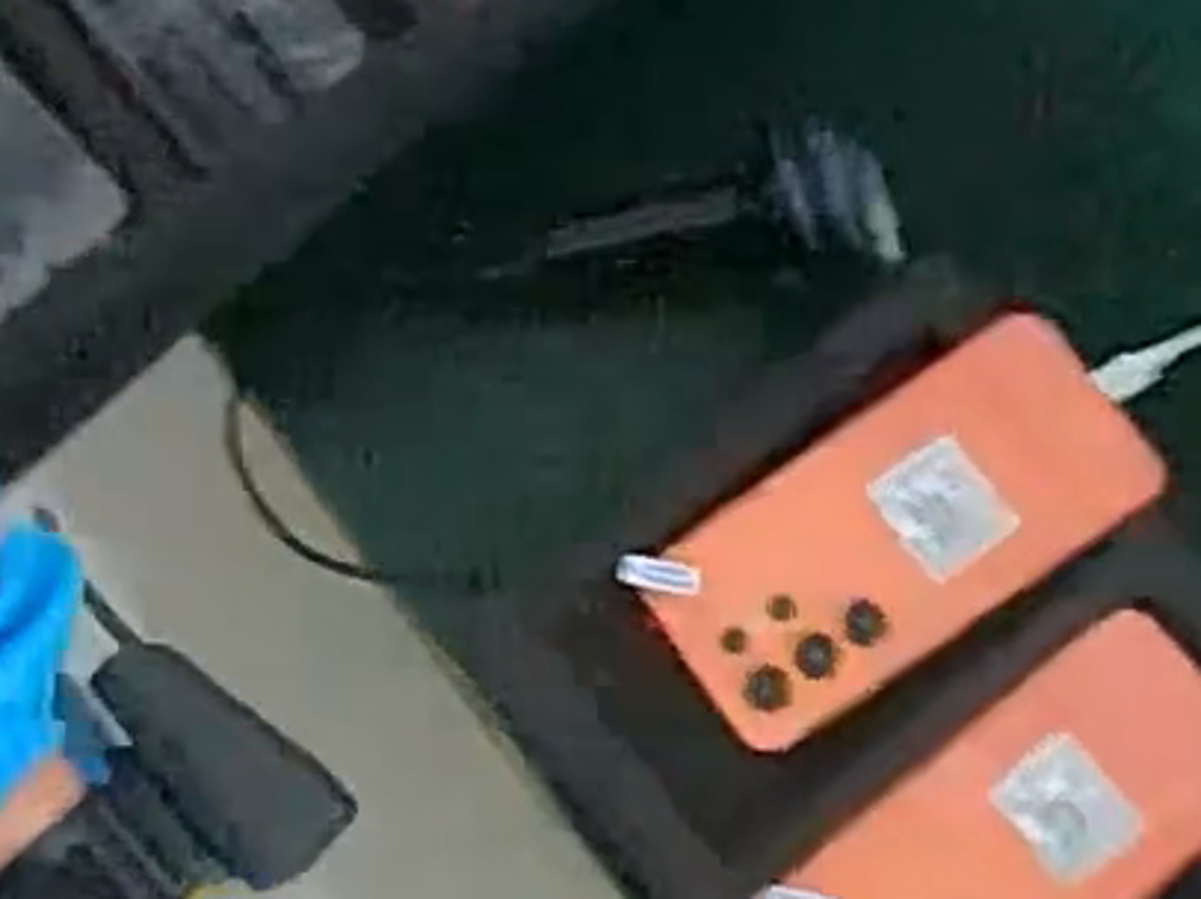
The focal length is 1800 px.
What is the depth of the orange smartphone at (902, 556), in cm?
63.4
